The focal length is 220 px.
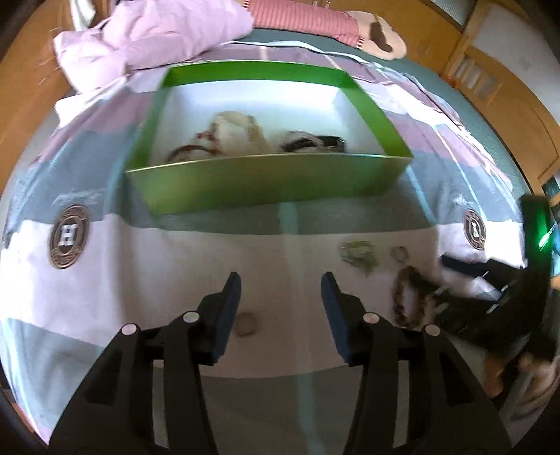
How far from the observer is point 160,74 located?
0.325 meters

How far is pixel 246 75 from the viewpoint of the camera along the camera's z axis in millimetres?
262

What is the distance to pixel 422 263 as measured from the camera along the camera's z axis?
220 millimetres

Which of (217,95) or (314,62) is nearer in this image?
(217,95)

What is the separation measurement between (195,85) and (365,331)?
0.346m

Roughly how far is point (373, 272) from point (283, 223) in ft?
0.352

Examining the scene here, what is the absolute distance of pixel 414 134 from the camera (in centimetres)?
35.5

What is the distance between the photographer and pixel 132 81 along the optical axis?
0.280m

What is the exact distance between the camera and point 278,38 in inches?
21.02

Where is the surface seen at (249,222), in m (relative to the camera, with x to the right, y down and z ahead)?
(-0.030, 0.000, 0.209)

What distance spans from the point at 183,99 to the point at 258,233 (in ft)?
0.797

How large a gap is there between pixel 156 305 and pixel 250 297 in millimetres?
86

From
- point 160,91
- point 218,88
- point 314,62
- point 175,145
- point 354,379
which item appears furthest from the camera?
point 314,62

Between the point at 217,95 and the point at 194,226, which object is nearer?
the point at 194,226

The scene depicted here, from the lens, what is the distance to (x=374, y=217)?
0.238 m

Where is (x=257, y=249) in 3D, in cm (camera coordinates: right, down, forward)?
(-2.1, 2.5, 19.8)

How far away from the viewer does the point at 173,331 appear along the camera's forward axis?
6.6 centimetres

